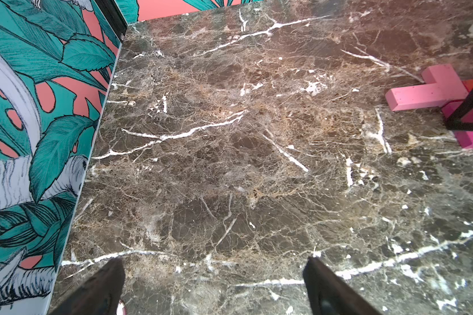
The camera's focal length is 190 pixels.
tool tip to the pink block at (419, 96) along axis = 219 millimeters.
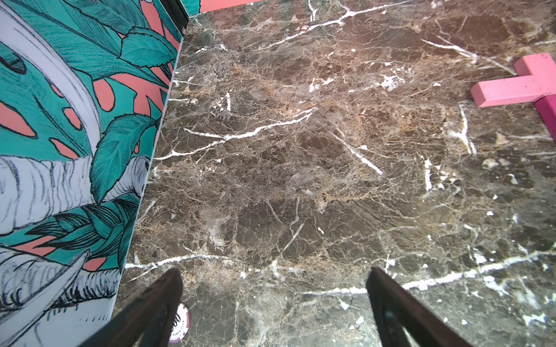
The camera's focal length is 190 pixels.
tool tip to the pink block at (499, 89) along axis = 204 millimeters.
